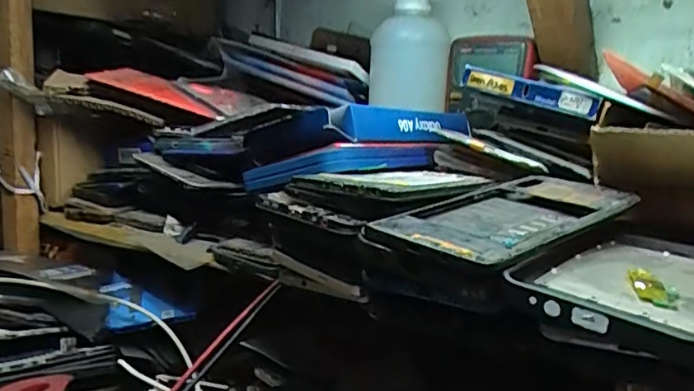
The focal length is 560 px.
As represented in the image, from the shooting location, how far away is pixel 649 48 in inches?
19.62

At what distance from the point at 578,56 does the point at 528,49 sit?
1.72 inches

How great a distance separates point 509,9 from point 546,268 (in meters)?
0.39

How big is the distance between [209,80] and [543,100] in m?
0.43

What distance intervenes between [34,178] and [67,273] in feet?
0.51

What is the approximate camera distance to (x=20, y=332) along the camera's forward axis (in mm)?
459

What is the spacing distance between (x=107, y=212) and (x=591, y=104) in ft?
1.43

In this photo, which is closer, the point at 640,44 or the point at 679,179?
the point at 679,179

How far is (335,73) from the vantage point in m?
0.62

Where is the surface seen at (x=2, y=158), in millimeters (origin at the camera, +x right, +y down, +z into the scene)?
(-365, -39, 598)

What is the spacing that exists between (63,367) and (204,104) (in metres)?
0.28

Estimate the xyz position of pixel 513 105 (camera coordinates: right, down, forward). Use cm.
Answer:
(12.0, -6.5, 40.5)

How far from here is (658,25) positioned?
19.41 inches

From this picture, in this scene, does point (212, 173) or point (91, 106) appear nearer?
point (212, 173)

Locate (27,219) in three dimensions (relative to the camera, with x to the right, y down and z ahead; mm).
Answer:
(-331, 25, 584)

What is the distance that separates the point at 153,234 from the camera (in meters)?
0.49

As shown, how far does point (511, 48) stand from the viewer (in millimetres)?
527

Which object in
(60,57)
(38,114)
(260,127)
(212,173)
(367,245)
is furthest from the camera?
(60,57)

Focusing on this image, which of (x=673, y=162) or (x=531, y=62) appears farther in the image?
(x=531, y=62)

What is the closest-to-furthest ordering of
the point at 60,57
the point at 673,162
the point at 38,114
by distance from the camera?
the point at 673,162
the point at 38,114
the point at 60,57

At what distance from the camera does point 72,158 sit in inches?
25.03

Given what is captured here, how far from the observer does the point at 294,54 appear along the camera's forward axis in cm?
67.0

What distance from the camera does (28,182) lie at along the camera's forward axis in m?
0.59
